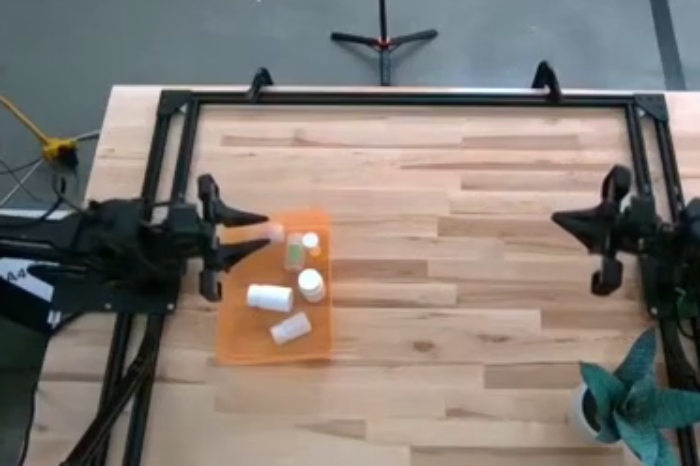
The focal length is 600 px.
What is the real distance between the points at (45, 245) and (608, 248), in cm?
80.1
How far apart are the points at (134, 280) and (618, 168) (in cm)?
74.7
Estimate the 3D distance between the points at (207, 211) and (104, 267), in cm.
18.7
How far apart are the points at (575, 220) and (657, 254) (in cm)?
12.2
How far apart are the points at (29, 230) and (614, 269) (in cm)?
82.3
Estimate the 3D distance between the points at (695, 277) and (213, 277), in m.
0.702
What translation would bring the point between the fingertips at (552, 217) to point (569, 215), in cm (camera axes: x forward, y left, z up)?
-0.8, -2.2, 0.3
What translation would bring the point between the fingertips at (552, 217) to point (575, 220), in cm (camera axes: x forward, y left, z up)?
-1.3, -2.9, -0.5
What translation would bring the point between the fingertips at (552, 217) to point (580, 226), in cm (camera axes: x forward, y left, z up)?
-1.8, -3.5, -1.3
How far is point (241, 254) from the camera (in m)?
0.860
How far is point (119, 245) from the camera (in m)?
0.780
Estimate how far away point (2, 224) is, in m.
0.858
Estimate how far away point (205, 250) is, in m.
0.842
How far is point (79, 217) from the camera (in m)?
0.850
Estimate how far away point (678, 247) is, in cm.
82.9
